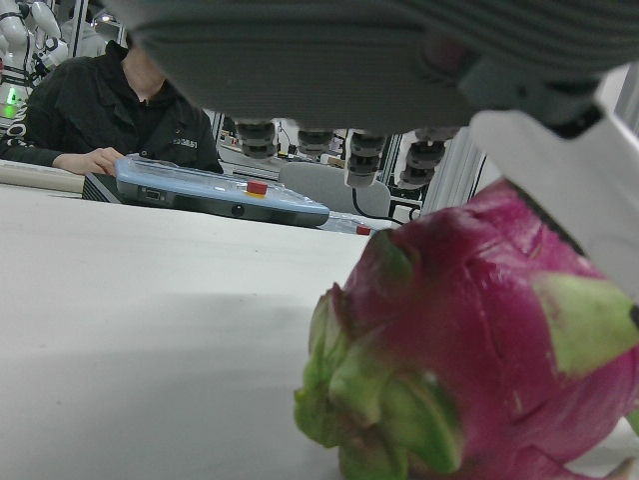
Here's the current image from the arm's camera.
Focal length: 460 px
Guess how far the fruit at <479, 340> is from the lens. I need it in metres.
0.105 meters

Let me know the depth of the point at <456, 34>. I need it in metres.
0.064 meters

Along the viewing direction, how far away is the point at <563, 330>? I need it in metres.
0.107 meters

